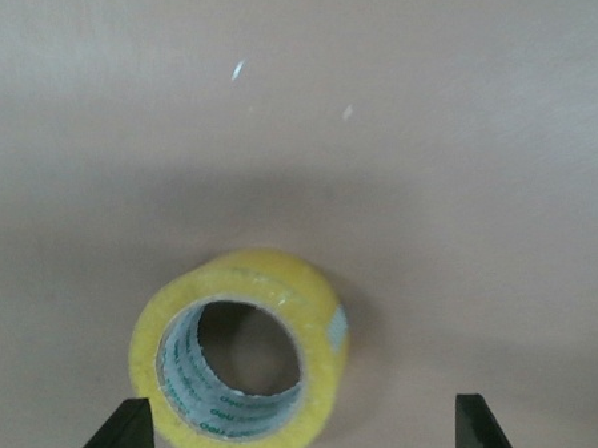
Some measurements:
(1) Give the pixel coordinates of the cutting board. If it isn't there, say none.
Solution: none
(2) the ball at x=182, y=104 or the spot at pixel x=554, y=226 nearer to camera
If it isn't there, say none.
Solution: none
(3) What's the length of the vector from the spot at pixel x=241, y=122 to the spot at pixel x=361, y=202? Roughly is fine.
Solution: The distance separating the spot at pixel x=241, y=122 and the spot at pixel x=361, y=202 is roughly 0.08 m.
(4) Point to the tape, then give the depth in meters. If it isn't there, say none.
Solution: x=239, y=363, 0.30 m
